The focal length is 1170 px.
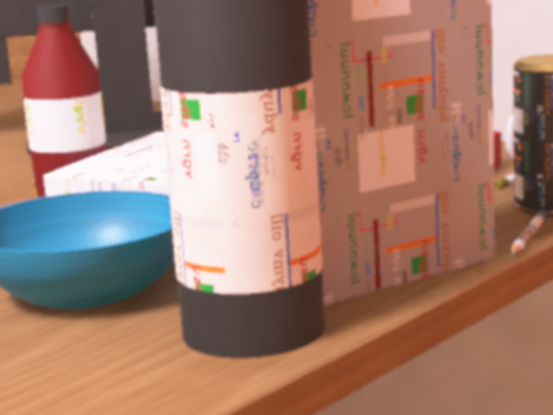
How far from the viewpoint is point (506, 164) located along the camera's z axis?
43.49 inches

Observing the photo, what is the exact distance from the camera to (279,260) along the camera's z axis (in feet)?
2.209

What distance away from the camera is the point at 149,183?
0.867 m

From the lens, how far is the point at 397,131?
2.506 feet

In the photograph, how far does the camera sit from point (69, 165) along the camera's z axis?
93.4cm

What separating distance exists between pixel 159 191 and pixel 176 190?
0.614 feet

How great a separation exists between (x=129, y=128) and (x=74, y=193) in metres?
0.444

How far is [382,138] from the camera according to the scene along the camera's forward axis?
759mm

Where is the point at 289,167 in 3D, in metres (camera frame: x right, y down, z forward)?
(0.007, -0.023, 0.665)

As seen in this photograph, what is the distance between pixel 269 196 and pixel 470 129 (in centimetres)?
19.7

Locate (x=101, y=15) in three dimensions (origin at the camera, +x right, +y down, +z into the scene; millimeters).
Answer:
(-187, -206, 1274)

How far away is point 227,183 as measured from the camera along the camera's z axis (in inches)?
25.89

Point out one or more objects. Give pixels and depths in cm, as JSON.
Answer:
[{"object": "bottle", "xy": [237, 98], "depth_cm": 64.4}]

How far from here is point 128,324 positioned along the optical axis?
752 millimetres
